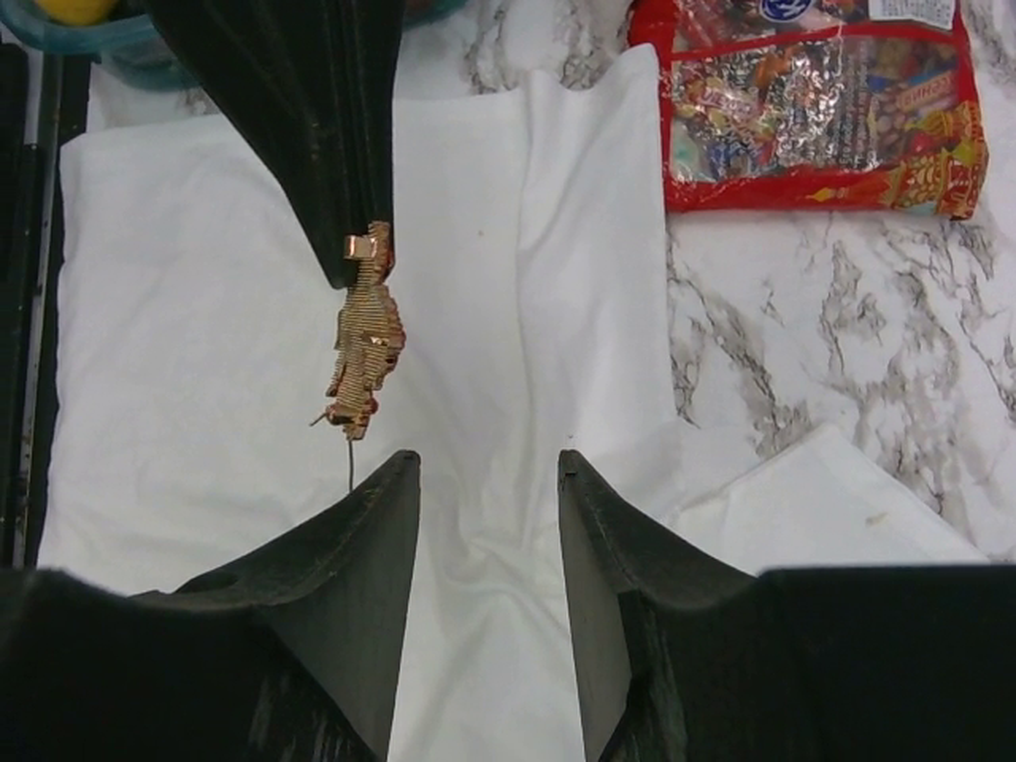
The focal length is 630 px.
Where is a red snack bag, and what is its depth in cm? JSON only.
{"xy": [810, 103], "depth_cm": 39.8}
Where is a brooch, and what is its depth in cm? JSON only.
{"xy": [367, 338], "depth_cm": 12.9}
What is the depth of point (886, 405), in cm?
39.5
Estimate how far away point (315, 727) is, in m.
0.073
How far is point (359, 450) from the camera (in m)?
0.402
